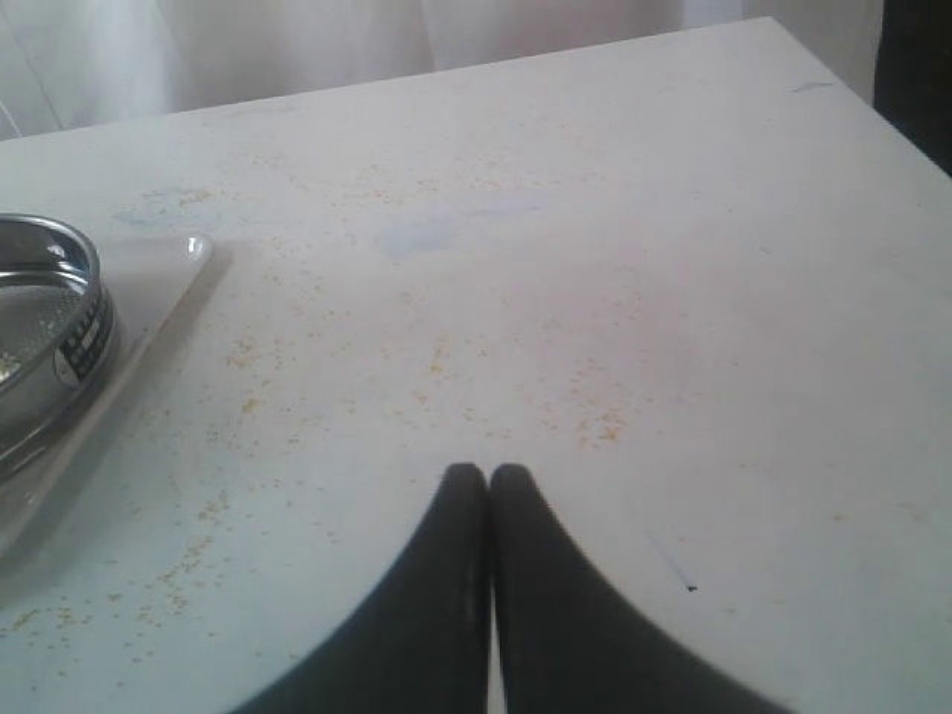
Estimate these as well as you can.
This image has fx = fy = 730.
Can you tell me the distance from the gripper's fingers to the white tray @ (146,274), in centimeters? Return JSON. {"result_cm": 41.3}
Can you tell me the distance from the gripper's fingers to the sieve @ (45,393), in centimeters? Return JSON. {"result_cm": 27.4}
